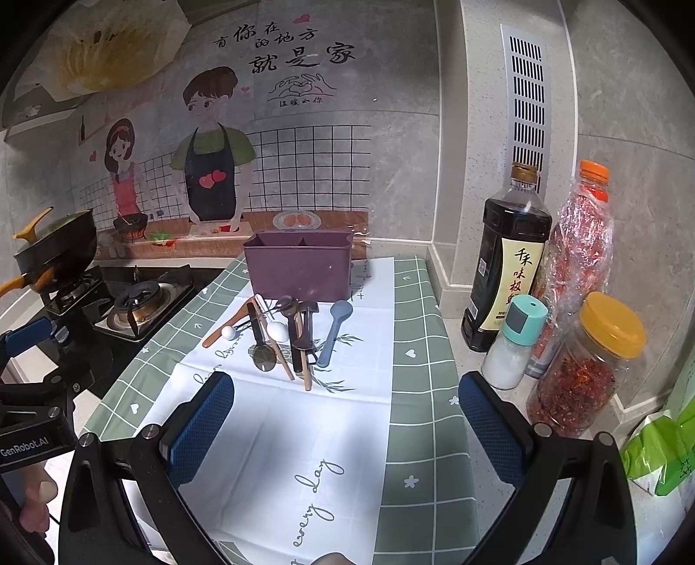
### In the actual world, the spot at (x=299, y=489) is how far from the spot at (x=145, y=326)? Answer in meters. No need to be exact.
Close to 0.39 m.

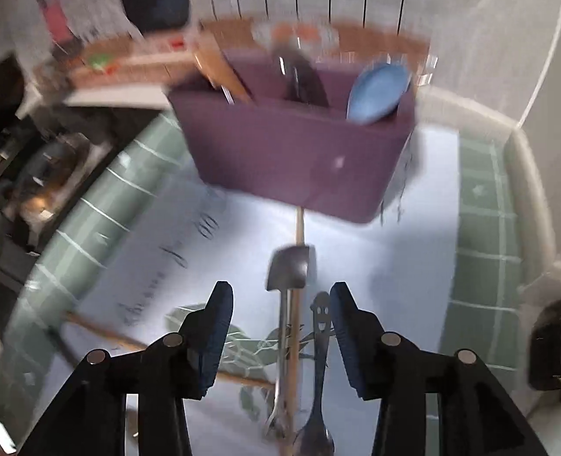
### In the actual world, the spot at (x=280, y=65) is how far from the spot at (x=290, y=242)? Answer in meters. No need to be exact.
Close to 0.15 m.

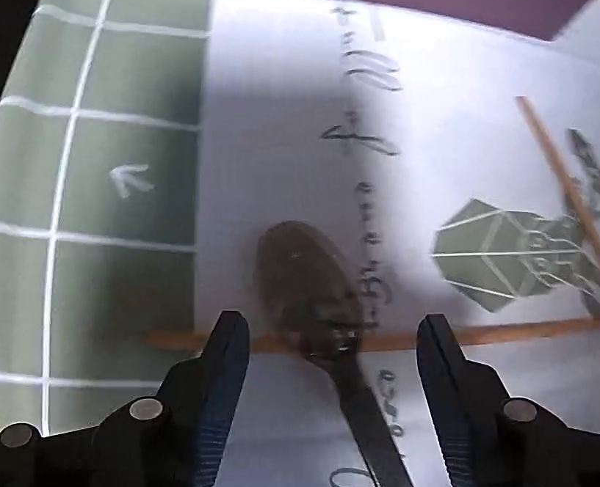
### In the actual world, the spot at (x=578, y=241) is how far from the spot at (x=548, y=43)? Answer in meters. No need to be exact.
Close to 0.13 m.

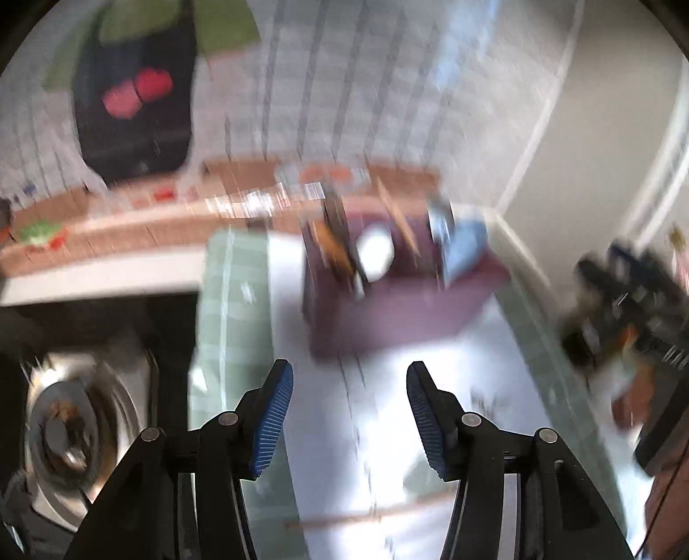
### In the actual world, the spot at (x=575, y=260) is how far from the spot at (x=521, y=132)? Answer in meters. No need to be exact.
Close to 0.20 m.

